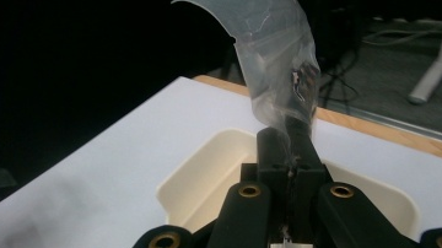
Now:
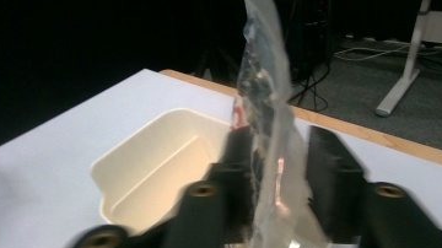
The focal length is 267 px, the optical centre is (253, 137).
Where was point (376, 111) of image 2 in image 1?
[409, 98]
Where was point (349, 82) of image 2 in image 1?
[379, 69]
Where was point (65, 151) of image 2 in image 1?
[120, 164]
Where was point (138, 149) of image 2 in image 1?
[194, 169]
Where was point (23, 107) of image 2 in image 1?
[70, 114]
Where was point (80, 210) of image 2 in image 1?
[142, 222]
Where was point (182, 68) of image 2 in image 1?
[209, 64]
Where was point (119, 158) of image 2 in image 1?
[179, 180]
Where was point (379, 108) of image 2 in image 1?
[413, 95]
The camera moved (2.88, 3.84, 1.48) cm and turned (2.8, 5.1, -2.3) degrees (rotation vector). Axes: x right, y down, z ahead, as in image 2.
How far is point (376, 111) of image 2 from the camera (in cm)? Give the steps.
Match in image 1: (409, 98)
Lens distortion: small
Corrected for the turn = (409, 98) rotated by (-2.8, -5.1, 2.3) degrees = (379, 118)
Disparity in y = 118 - 111 = 7 px, too small to triangulate
Depth by eye: about 133.8 cm
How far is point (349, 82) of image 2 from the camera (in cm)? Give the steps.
Match in image 1: (379, 69)
Lens distortion: small
Corrected for the turn = (379, 69) rotated by (-2.8, -5.1, 2.3) degrees = (352, 89)
Disparity in y = 89 - 82 = 7 px, too small to triangulate
Depth by eye: about 160.4 cm
